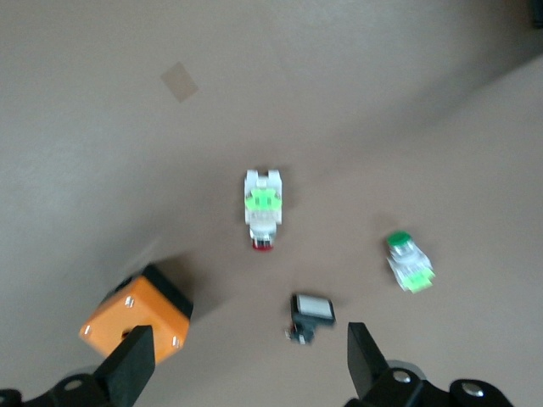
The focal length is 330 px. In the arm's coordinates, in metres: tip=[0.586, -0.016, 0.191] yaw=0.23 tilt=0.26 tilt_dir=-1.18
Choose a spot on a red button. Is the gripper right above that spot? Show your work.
Red button: pixel (264, 208)
Spot straight below the gripper: (255, 210)
Offset right in the image ≈ 0.008 m
Offset up in the image ≈ 0.002 m
Image right, in the arm's axes = (cos(yaw), sin(yaw)) = (cos(0.23), sin(0.23)) = (0.974, 0.228)
Image up, in the arm's axes = (-sin(yaw), cos(yaw)) = (-0.228, 0.974)
Move = offset right × image right + offset up × image up = 0.008 × (0.974, 0.228) + 0.002 × (-0.228, 0.974) = (0.007, 0.004) m
New position = tip + move = (0.586, -0.016) + (0.007, 0.004) = (0.593, -0.012) m
Length of the move = √(0.007² + 0.004²) = 0.008 m
Lined up (within 0.02 m)? 0.008 < 0.02, so yes
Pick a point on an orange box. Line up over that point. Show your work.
Orange box: pixel (137, 315)
Spot straight below the gripper: (255, 210)
Offset right in the image ≈ -0.117 m
Offset up in the image ≈ -0.089 m
Image right, in the arm's axes = (cos(yaw), sin(yaw)) = (cos(0.23), sin(0.23)) = (0.974, 0.228)
Image up, in the arm's axes = (-sin(yaw), cos(yaw)) = (-0.228, 0.974)
Move = offset right × image right + offset up × image up = -0.117 × (0.974, 0.228) + (-0.089) × (-0.228, 0.974) = (-0.094, -0.113) m
New position = tip + move = (0.586, -0.016) + (-0.094, -0.113) = (0.492, -0.129) m
Length of the move = √((-0.094)² + (-0.113)²) = 0.147 m
Lined up before the move (within 0.02 m)? 0.147 ≥ 0.02, so no
